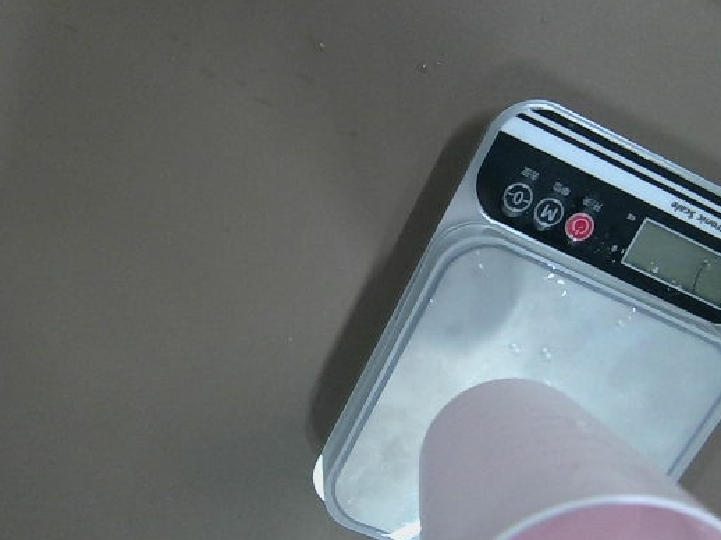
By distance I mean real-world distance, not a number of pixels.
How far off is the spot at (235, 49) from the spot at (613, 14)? approx 6.0 inches
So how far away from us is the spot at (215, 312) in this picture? It's about 11.6 inches away.
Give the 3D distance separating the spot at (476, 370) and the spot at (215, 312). Just about 4.7 inches.
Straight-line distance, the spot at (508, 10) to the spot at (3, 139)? Straight line: 8.3 inches.
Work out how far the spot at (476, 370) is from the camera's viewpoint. It's about 10.4 inches away.
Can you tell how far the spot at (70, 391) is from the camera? I'd say 12.1 inches.
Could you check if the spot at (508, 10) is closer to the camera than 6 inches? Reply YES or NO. NO
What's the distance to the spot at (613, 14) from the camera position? It's 10.0 inches away.
